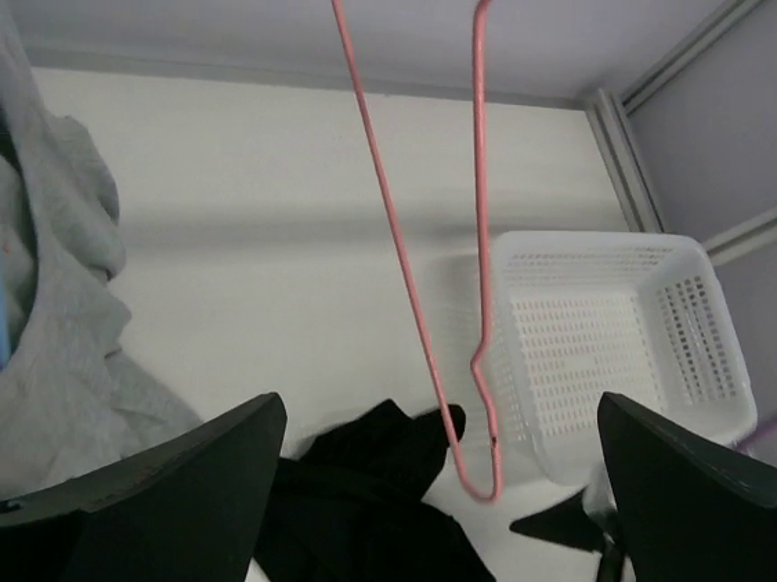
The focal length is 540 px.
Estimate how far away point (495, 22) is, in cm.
65.4
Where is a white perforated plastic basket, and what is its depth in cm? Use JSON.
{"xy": [606, 311], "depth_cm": 74.1}
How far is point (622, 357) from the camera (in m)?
0.731
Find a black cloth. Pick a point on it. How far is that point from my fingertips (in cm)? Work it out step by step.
Where the fingertips would meet: at (439, 403), depth ≈ 14.9 cm
Black cloth: at (379, 579), depth ≈ 46.6 cm
Ahead = object depth - fingertip depth = 46.6 - 14.9 = 31.7 cm
Right of the fingertips ≈ -5.6 cm
Down from the fingertips ≈ 18.9 cm
Straight-line distance = √(ahead² + right² + down²) = √(31.7² + (-5.6)² + 18.9²) = 37.3 cm
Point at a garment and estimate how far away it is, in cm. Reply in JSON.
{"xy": [80, 407], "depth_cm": 28.1}
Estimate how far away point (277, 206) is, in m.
0.573
